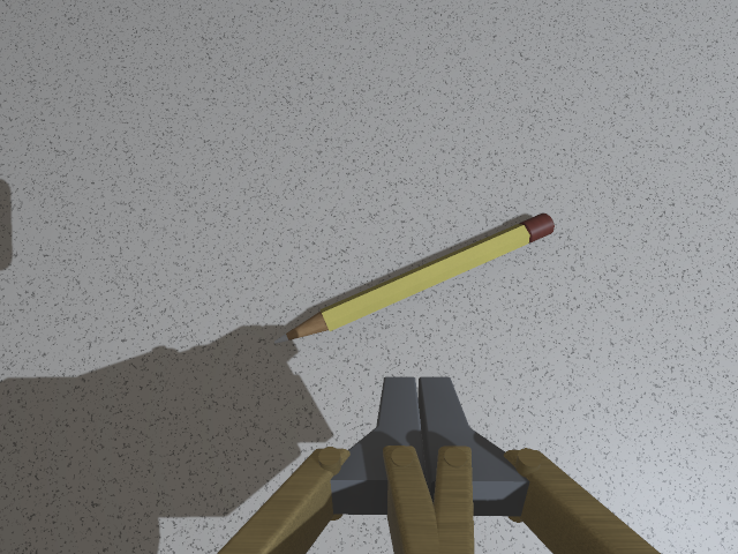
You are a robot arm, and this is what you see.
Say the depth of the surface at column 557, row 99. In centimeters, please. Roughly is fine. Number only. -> 22
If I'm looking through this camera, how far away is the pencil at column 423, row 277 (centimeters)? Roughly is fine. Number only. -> 18
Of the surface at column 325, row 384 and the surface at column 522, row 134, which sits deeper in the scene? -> surface at column 522, row 134
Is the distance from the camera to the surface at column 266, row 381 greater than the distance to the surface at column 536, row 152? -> no
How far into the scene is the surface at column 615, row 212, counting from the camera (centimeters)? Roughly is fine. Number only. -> 20
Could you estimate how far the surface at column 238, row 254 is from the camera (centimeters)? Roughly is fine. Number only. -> 19
